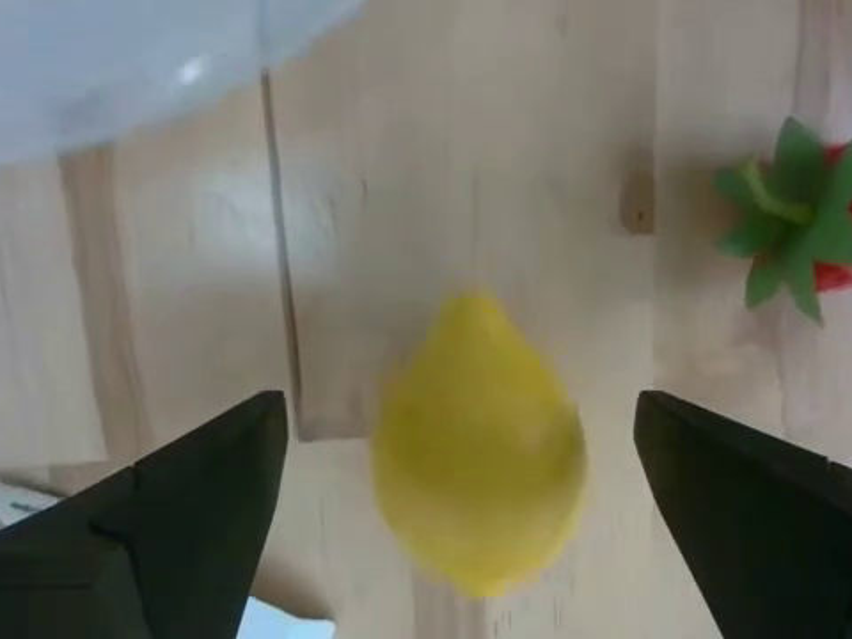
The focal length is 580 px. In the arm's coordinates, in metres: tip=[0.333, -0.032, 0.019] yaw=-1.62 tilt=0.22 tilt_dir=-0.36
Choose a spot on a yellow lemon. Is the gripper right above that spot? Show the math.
Yellow lemon: at (481, 449)
Where the gripper would land: (480, 415)
Offset right in the picture: about -0.001 m
Offset up in the picture: about -0.005 m
Picture right, in the arm's axes = (cos(yaw), sin(yaw)) = (cos(-1.62), sin(-1.62)) = (-0.049, -0.999)
Picture up, in the arm's axes = (-sin(yaw), cos(yaw)) = (0.999, -0.049)
Move = offset right * picture right + offset up * picture up = -0.001 * (-0.049, -0.999) + (-0.005) * (0.999, -0.049) = (-0.005, 0.001) m
Goal = tip + move = (0.333, -0.032) + (-0.005, 0.001) = (0.328, -0.031) m
Length of the move = sqrt((-0.005)^2 + 0.001^2) = 0.005 m
Lined up (within 0.02 m)? 0.005 < 0.02, so yes
